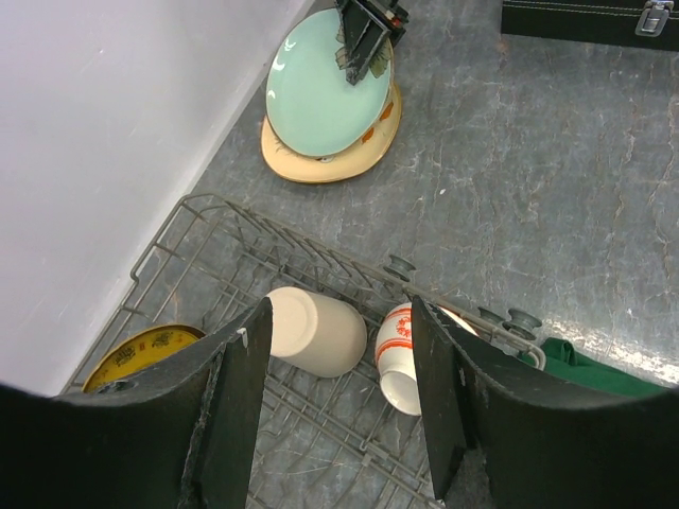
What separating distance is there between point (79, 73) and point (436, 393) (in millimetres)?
543

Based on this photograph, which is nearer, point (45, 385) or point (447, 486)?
point (447, 486)

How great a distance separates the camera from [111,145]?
0.528 m

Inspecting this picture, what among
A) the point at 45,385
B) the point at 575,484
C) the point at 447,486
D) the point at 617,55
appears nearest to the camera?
the point at 575,484

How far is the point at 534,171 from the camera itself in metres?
0.486

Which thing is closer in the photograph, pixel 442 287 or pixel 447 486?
pixel 447 486

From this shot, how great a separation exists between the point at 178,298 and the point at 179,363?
0.515 meters

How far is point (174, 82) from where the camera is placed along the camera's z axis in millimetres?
571

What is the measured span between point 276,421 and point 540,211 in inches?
15.04

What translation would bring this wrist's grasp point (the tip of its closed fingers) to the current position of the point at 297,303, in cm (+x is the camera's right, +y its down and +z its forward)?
(-3.9, 2.2, 20.7)

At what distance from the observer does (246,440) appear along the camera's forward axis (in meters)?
0.113

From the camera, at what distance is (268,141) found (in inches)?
23.25

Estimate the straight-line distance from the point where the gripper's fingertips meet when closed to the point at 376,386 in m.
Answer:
0.328

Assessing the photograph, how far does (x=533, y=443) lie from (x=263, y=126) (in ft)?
1.957

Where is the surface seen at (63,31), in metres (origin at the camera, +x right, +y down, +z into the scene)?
(-0.302, -0.240, 0.440)

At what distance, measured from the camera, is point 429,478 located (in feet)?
1.334

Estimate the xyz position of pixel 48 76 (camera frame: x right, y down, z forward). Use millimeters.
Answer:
(-320, -193, 443)

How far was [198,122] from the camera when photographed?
0.629m

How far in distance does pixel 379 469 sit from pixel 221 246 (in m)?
0.346

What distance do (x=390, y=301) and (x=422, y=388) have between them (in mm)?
353

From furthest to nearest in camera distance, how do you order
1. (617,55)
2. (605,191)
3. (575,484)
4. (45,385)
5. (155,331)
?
(45,385) → (617,55) → (605,191) → (155,331) → (575,484)

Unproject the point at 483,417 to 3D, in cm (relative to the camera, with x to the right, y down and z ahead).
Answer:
(2.4, 2.8, 7.1)

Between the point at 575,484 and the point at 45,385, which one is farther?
the point at 45,385

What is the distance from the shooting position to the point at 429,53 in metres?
0.591

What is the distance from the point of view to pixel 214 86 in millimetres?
630

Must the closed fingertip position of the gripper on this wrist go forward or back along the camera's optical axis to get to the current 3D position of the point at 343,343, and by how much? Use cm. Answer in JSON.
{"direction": "forward", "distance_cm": 25.4}

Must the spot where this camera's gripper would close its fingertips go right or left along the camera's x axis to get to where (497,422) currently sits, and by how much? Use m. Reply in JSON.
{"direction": "right", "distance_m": 0.025}
